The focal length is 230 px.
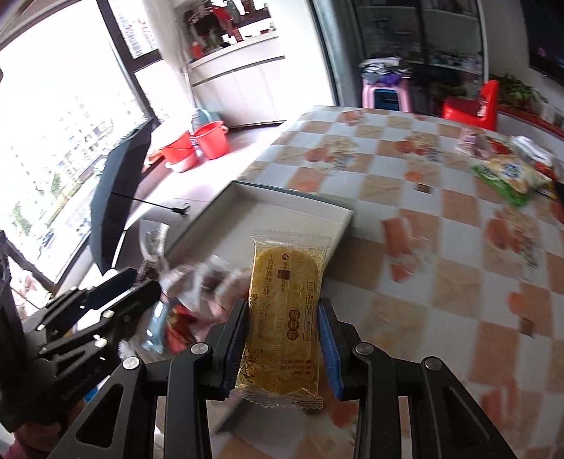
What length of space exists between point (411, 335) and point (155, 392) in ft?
0.655

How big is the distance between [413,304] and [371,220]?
118 millimetres

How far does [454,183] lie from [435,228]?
105 mm

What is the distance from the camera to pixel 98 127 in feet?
4.602

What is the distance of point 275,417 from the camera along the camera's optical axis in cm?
15.8

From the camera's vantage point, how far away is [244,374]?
0.313ft

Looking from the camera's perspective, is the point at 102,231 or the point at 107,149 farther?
the point at 107,149

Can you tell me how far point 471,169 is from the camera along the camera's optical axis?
0.279 metres

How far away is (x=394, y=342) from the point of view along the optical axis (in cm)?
17.1

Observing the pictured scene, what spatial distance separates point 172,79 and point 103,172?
1446 millimetres

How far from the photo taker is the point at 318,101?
4.617 ft

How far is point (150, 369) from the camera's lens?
6.3 centimetres

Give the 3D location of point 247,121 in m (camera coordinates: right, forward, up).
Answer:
(-0.311, 1.938, 0.976)

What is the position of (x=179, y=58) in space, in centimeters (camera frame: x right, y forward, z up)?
(-94.8, 157.7, 161.0)

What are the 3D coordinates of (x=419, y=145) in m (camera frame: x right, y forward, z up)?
(0.249, 0.353, 0.157)

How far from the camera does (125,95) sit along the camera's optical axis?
1.475 meters

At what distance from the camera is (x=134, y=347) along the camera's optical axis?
0.227m

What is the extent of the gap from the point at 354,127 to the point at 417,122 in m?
0.149

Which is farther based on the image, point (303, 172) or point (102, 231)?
point (102, 231)

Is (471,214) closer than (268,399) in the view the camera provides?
No

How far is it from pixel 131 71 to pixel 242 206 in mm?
2145

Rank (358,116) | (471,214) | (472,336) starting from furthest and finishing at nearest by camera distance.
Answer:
1. (358,116)
2. (471,214)
3. (472,336)

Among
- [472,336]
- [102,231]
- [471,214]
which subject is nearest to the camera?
[472,336]
